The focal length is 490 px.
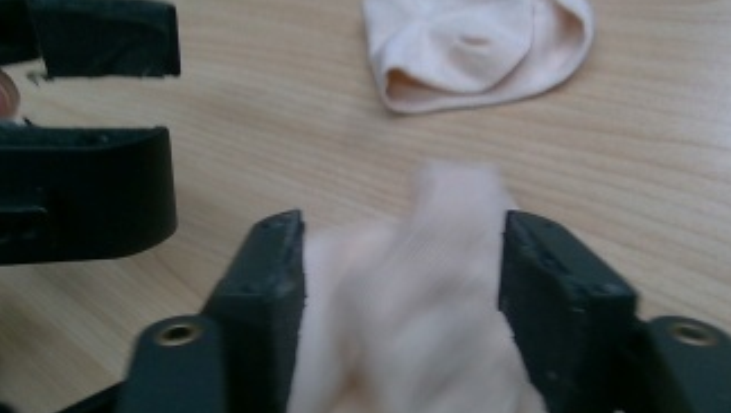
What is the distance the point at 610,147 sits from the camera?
0.18m

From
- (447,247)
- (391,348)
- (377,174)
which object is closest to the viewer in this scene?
(391,348)

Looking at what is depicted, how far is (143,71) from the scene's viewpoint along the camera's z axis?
16.3 cm

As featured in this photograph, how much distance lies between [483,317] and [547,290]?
0.07 m

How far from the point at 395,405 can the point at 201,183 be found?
0.14m

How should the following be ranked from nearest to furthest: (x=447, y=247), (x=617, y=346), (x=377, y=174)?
(x=617, y=346)
(x=447, y=247)
(x=377, y=174)

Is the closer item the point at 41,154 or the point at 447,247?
the point at 41,154

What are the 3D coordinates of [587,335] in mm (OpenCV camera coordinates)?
(31, 18, 68)

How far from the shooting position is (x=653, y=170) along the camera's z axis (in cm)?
17.3

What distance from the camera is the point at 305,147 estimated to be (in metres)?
0.22

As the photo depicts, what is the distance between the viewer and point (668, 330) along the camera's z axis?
0.07 meters

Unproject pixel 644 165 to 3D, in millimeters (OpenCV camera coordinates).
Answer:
(99, -14, 175)

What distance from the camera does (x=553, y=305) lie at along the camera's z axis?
73 millimetres

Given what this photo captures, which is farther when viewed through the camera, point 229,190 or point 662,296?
point 229,190

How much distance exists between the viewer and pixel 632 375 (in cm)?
6.6

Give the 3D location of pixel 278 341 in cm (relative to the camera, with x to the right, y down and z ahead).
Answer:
(-1.2, 1.9, 7.0)

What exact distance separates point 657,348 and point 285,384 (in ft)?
0.17

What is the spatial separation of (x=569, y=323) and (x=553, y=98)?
0.516ft

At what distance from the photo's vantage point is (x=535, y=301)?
78 millimetres

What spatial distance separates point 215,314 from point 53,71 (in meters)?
0.13

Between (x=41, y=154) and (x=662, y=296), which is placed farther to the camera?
(x=662, y=296)

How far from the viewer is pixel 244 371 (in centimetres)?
6.9

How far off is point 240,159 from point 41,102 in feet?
0.53
